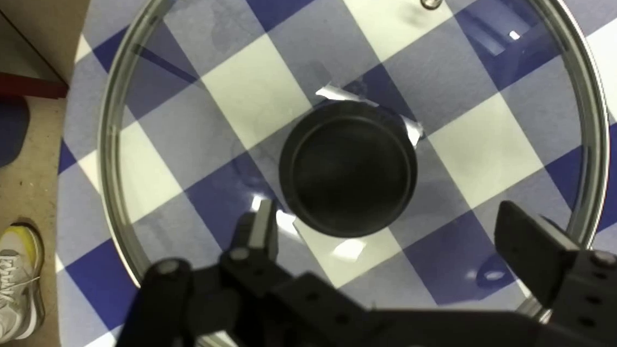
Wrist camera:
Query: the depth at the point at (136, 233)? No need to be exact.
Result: 218 mm
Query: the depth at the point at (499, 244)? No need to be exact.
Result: 159 mm
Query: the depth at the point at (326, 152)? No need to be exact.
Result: 153 mm
